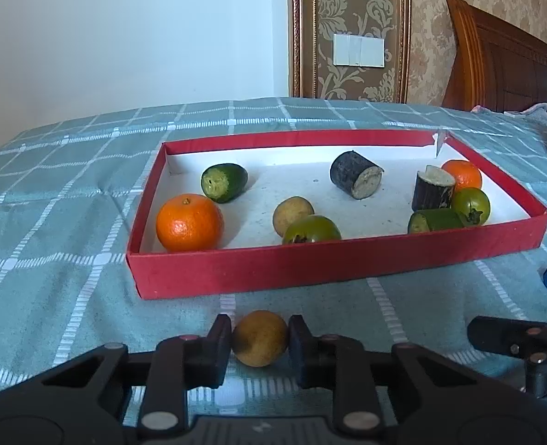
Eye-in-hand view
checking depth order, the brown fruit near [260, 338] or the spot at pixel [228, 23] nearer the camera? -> the brown fruit near [260, 338]
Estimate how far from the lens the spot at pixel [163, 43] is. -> around 0.743 m
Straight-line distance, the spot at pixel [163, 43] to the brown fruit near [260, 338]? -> around 0.828 m
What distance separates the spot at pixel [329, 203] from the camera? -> around 0.282 m
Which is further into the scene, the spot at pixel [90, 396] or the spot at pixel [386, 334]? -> the spot at pixel [386, 334]
